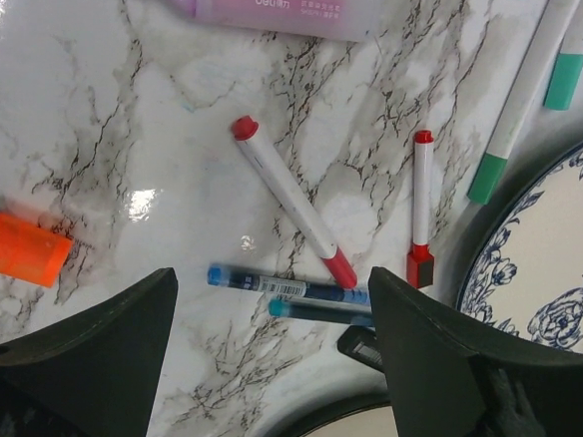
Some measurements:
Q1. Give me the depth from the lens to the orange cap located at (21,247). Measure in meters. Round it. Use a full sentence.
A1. In this image, the depth of the orange cap located at (21,247) is roughly 0.17 meters.

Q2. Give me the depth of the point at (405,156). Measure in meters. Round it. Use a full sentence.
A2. In this image, the depth of the point at (405,156) is roughly 0.22 meters.

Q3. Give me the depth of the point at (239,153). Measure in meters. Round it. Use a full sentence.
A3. In this image, the depth of the point at (239,153) is roughly 0.19 meters.

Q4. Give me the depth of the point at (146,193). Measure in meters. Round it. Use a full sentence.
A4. In this image, the depth of the point at (146,193) is roughly 0.19 meters.

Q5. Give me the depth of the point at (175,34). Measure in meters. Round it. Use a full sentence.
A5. In this image, the depth of the point at (175,34) is roughly 0.16 meters.

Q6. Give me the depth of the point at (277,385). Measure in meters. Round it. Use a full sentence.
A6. In this image, the depth of the point at (277,385) is roughly 0.28 meters.

